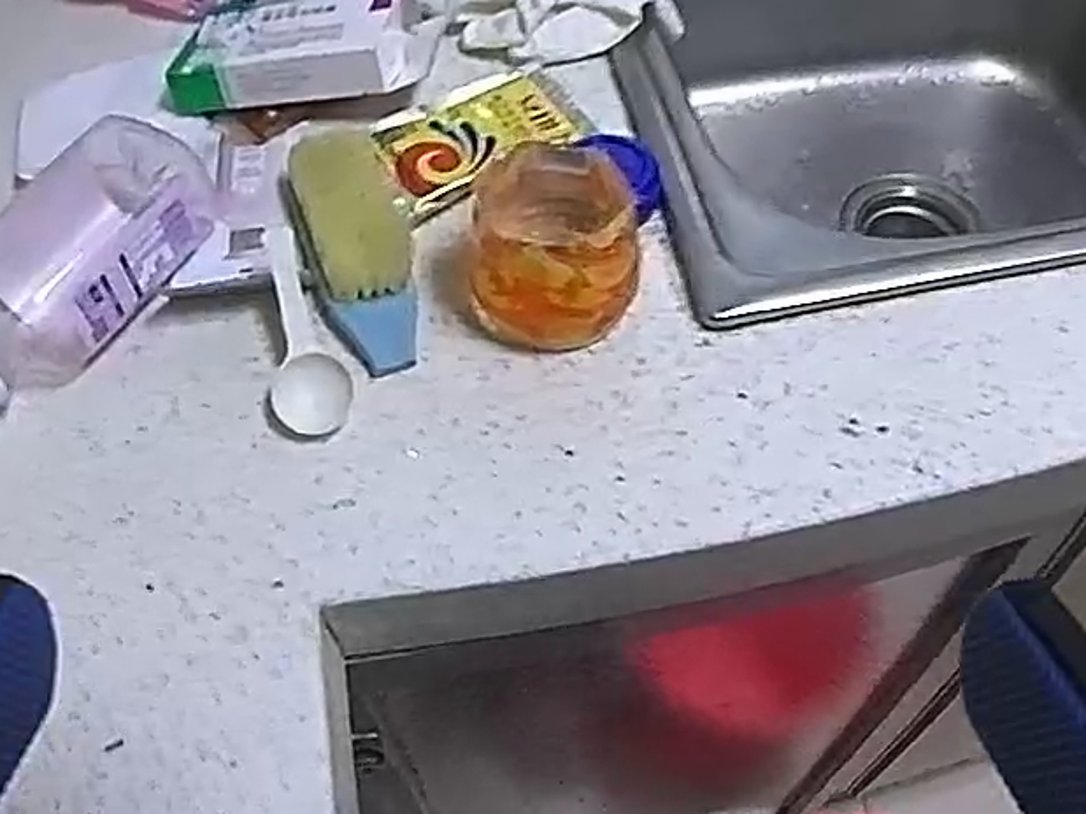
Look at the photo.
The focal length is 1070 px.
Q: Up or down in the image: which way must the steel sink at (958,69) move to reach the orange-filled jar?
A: down
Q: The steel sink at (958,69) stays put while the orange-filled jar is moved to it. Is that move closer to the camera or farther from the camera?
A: farther
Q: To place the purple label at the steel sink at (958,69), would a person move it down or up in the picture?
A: up
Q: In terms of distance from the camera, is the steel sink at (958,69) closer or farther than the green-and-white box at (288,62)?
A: farther
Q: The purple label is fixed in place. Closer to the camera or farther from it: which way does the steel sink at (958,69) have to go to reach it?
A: closer
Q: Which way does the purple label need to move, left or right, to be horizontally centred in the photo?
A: right
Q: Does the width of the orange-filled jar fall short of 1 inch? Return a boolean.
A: False
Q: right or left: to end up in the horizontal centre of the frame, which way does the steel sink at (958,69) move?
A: left
